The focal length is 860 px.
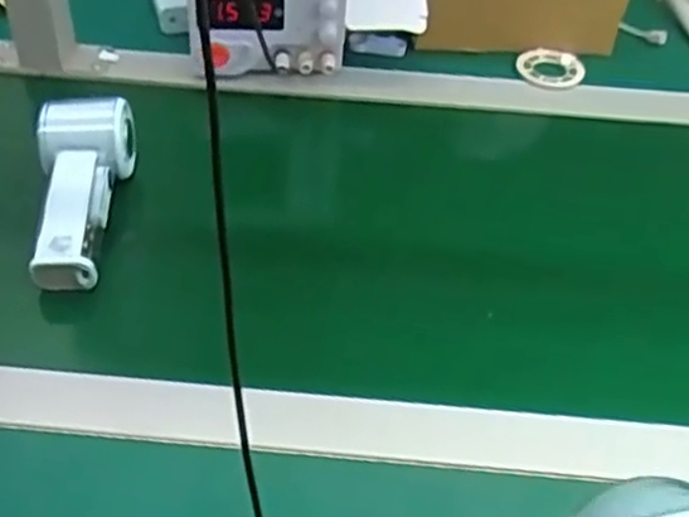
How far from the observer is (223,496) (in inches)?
16.88

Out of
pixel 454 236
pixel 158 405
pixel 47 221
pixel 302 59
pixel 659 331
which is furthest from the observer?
pixel 454 236

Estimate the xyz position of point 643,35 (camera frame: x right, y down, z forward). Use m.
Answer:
(0.281, -0.210, 0.822)

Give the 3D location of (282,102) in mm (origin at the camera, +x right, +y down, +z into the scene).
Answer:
(-55, -138, 762)

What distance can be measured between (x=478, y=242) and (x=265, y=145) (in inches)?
11.19

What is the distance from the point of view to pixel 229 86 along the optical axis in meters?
0.727

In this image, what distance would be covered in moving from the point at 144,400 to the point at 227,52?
12.73 inches

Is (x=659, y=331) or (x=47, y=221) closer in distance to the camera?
(x=47, y=221)

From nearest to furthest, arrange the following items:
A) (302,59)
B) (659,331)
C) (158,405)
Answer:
(158,405) < (302,59) < (659,331)

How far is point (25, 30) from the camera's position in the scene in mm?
701

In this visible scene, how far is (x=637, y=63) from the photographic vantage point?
0.818m

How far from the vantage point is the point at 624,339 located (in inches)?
34.73

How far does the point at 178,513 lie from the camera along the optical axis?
1.403ft

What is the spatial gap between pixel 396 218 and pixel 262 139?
229 millimetres

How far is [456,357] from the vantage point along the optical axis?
957mm

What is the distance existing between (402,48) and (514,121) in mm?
193

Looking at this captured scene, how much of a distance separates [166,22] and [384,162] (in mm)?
285

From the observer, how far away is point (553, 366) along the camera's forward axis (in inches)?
36.11

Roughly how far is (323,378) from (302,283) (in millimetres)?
128

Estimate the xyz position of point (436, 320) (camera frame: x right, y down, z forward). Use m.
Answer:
(0.102, 0.069, 0.963)

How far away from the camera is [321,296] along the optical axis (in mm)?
930

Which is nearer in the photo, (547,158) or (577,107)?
(577,107)

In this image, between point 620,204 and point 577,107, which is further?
point 620,204
